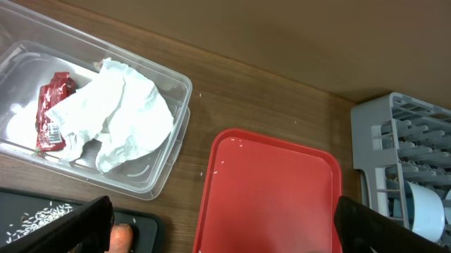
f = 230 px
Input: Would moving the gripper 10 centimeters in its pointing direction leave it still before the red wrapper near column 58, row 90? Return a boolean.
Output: true
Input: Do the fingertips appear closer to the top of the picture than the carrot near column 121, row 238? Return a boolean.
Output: true
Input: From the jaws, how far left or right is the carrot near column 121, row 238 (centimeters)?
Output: left by 15.0 centimeters
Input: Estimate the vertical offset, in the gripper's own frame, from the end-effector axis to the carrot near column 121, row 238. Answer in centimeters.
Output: down by 21.7 centimeters
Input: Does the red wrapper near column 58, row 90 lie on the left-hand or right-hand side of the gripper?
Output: left
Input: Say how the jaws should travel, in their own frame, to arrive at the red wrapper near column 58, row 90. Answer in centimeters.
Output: left by 26.7 centimeters, down by 3.4 centimeters and forward by 28.0 centimeters
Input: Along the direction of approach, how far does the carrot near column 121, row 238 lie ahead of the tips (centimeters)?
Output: 15.2 centimeters
